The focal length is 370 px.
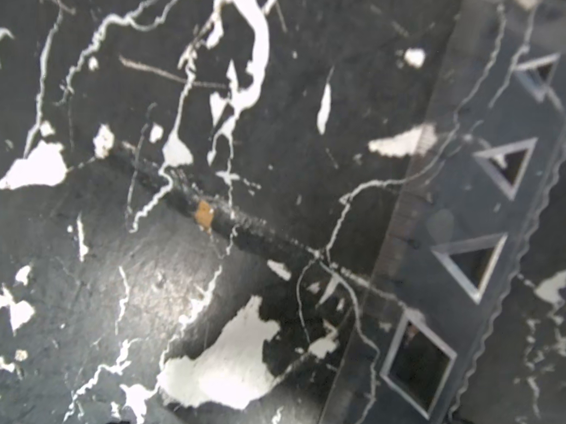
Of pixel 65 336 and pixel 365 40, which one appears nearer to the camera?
pixel 365 40

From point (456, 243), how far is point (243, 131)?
0.194 feet

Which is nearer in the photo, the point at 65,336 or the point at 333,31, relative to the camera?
the point at 333,31

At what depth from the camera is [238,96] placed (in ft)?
0.308

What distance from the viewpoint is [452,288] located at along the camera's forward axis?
9.0 cm

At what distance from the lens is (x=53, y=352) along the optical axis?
11.3 cm

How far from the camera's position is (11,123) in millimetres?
106

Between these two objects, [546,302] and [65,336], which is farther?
[65,336]

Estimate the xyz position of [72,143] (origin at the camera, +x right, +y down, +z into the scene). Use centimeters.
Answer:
(-5.8, -1.8, 10.3)

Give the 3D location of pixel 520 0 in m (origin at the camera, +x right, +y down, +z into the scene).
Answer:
(0.052, -0.043, 0.081)

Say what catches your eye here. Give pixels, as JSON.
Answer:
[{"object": "clear straight ruler", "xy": [478, 217]}]

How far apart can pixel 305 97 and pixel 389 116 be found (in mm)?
21

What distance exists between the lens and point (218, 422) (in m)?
0.106

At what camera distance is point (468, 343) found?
0.091m

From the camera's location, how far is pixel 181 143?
0.098 metres

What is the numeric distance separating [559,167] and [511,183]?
0.035 feet

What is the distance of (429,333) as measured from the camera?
0.304ft

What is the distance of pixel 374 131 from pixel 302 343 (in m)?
0.055
